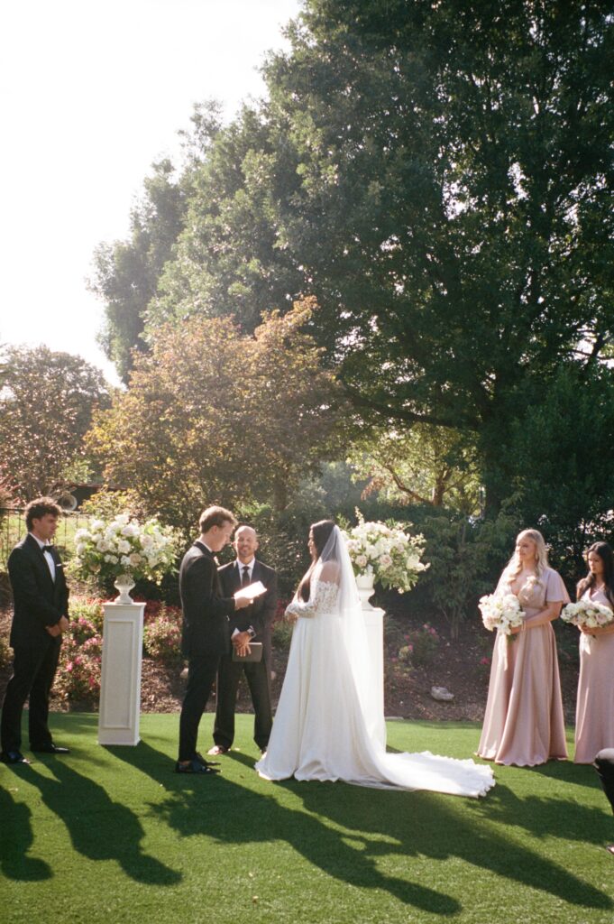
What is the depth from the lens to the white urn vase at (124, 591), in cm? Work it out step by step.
Opposite edges: (124, 574), (124, 604)
Actual size parallel to the image plane ≈ 30.0 cm
Size in the image = 604 - 574 = 30 px
Focal length ≈ 810 px
Distance from the camera = focal length * actual size / size in the image = 810 * 30.0 / 30 = 810.0 cm
